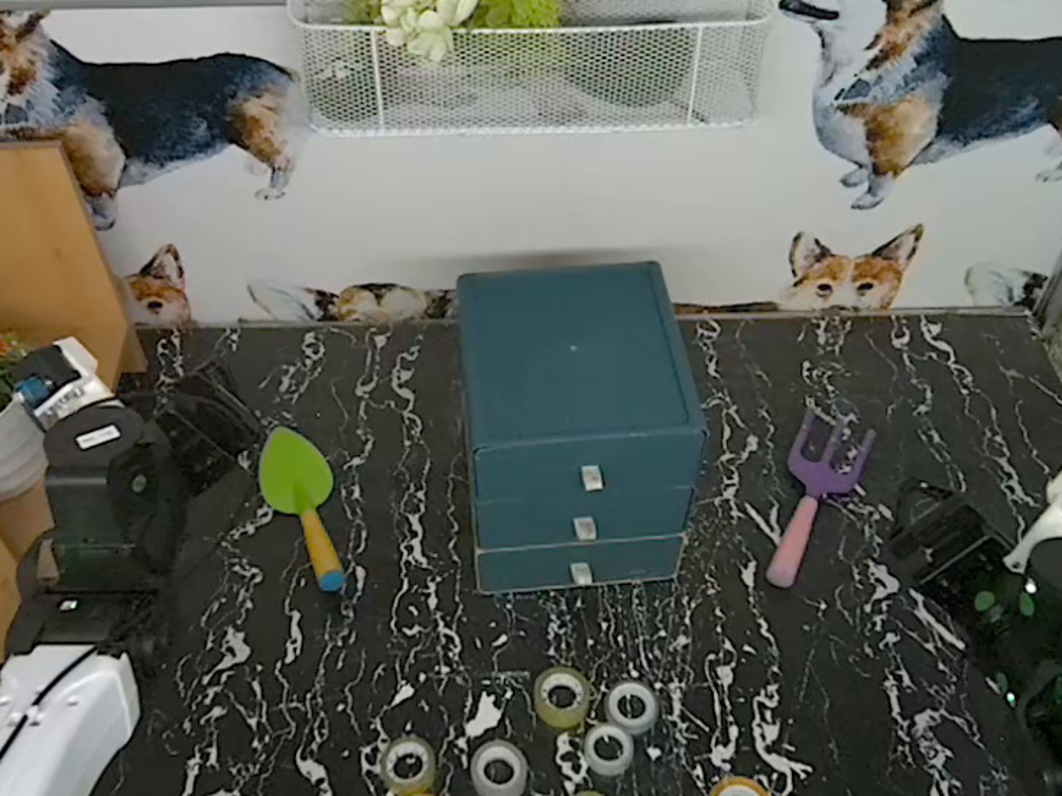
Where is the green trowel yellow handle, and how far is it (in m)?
(294, 476), 1.103 m
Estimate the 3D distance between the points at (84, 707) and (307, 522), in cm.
50.9
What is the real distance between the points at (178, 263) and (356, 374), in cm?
23.9
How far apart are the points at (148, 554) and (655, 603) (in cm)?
51.7
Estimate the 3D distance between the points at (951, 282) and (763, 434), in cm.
32.8
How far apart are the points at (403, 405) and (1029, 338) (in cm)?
71.4
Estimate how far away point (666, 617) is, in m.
1.001
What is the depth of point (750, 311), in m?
1.288
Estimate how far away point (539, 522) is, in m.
0.926
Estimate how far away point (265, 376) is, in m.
1.199
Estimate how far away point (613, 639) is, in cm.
98.5
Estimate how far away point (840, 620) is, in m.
1.001
